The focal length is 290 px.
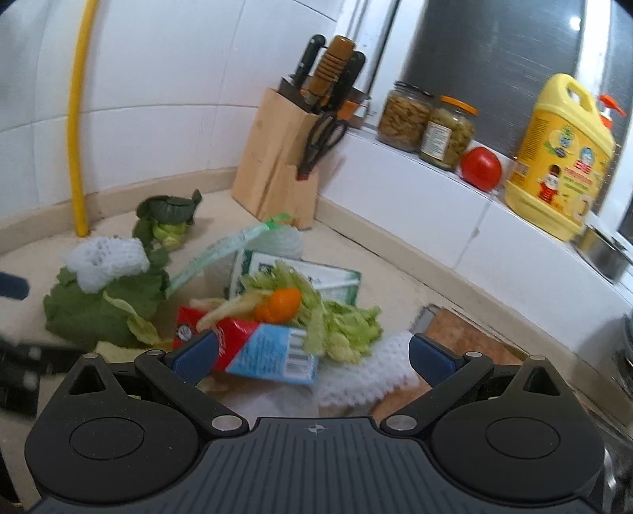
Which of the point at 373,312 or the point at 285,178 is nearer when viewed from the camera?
the point at 373,312

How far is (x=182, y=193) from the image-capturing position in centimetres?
48.0

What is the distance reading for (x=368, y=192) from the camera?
47.8 cm

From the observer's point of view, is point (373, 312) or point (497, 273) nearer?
point (373, 312)

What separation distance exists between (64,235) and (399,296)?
499mm

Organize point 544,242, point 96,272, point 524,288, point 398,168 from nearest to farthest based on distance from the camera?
point 96,272
point 544,242
point 524,288
point 398,168

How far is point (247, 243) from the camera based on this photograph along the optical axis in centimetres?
24.9

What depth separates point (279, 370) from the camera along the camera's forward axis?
7.74 inches

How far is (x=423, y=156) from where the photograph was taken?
43.5cm

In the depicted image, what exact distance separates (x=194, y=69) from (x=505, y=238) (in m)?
0.54

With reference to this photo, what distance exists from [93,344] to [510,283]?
1.698ft

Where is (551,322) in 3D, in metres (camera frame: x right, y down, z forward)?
(0.362, 0.085, 0.345)

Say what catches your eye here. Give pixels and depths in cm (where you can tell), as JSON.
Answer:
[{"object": "white net", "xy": [368, 372]}, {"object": "wooden board", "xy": [467, 340], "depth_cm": 32.2}, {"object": "flattened milk carton", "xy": [245, 344], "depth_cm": 19.6}, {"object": "pale stone bench", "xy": [396, 273], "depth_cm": 45.6}, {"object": "green wrapper", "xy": [214, 257], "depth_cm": 24.9}]

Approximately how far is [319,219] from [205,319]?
0.38 metres

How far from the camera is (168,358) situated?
9.1 centimetres

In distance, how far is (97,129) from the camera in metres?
0.30

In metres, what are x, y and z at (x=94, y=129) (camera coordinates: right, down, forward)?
(-0.314, -0.197, 0.297)

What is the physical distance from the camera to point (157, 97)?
35.0cm
